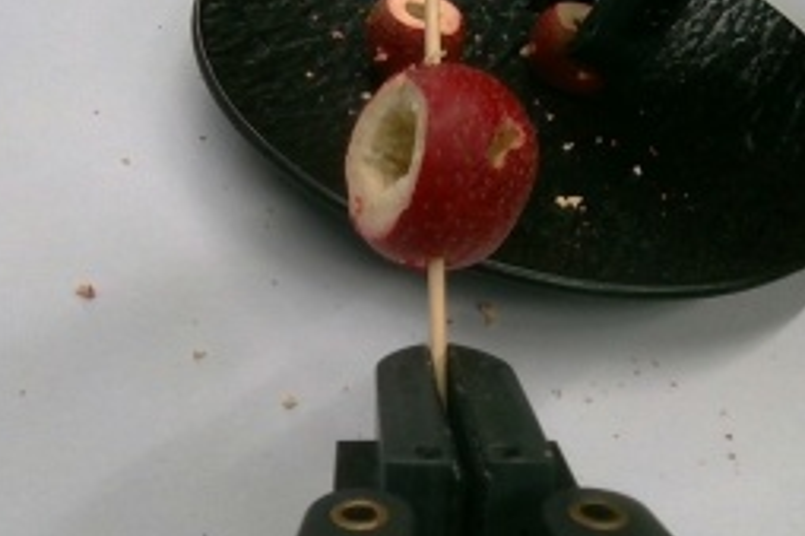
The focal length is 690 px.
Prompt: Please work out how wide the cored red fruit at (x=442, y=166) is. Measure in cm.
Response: Around 2.7 cm.

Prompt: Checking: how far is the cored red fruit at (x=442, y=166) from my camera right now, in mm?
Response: Around 90 mm.

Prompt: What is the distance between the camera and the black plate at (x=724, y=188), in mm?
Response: Around 198 mm.

